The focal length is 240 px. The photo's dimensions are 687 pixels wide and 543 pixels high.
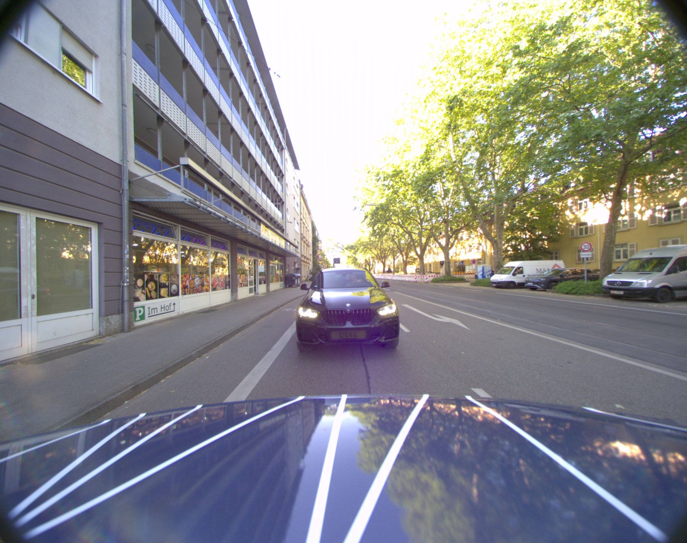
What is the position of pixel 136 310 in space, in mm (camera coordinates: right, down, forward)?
(-5362, 937, 6219)

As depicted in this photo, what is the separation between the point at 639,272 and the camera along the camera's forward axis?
37.8ft

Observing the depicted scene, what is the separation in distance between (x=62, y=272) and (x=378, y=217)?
1605 inches

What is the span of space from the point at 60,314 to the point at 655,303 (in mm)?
20366

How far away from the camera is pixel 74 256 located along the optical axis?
4.77 m

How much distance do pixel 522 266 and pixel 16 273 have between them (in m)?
25.8

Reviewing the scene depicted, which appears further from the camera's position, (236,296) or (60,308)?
(236,296)

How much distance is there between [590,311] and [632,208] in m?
23.3

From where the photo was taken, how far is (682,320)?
730cm

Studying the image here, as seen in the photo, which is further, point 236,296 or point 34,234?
point 236,296

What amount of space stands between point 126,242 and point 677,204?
117ft

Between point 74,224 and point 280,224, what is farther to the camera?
point 280,224

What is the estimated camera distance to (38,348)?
415 cm

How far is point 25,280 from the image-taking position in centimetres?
397

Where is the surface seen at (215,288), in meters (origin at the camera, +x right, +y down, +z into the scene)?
(-5.53, 0.61, 10.33)

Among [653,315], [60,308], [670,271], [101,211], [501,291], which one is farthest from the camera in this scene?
[501,291]

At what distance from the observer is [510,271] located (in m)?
21.9

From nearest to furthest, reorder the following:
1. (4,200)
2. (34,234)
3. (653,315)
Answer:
(4,200), (34,234), (653,315)

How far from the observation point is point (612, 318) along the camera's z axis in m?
7.77

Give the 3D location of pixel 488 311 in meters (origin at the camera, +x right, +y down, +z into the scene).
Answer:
(5.53, 1.45, 9.31)

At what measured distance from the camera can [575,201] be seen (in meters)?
27.8

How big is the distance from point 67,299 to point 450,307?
38.4 feet

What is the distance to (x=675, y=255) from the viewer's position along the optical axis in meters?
11.0
